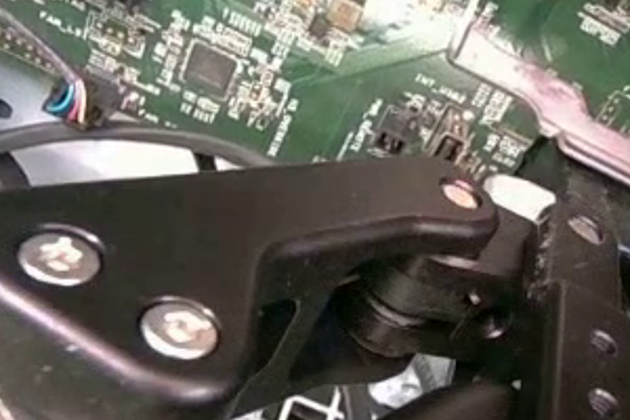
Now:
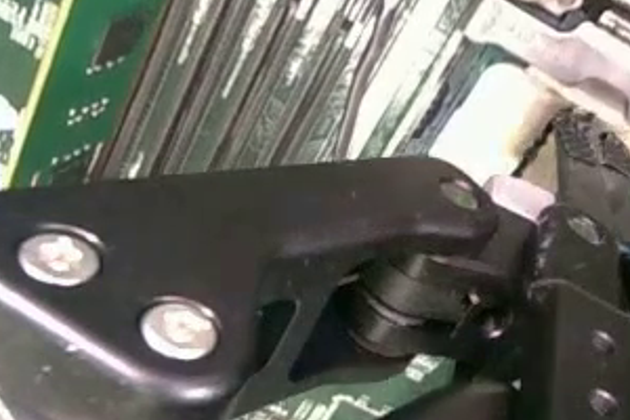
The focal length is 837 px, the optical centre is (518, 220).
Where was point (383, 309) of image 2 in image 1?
moved
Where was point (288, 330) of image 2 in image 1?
on the gripper
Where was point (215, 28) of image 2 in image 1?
out of view
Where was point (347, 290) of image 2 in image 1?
on the gripper
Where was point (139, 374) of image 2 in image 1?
on the gripper
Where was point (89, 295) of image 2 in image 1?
on the gripper
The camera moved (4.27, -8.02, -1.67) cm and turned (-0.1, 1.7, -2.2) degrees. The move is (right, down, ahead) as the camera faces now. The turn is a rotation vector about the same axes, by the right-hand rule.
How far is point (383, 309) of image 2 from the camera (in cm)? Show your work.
Same point in image 1: it moved, so can't triangulate
Depth ≈ 10.8 cm
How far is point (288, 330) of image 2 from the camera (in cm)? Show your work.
Same point in image 1: it moves with the camera, so can't triangulate
Depth ≈ 9.5 cm
